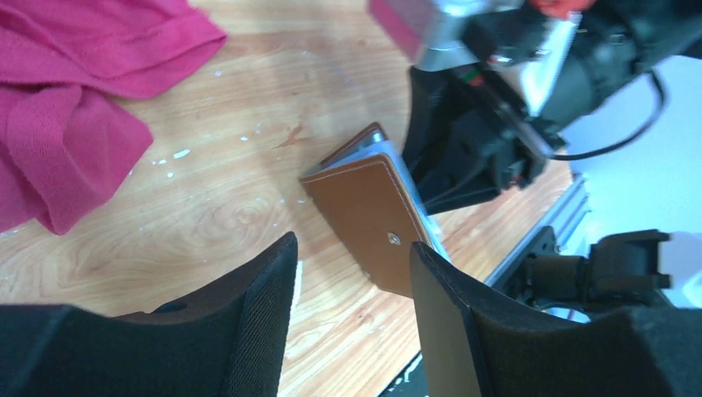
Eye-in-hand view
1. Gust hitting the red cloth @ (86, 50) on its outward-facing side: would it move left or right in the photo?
Right
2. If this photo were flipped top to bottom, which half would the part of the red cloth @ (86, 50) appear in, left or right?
Left
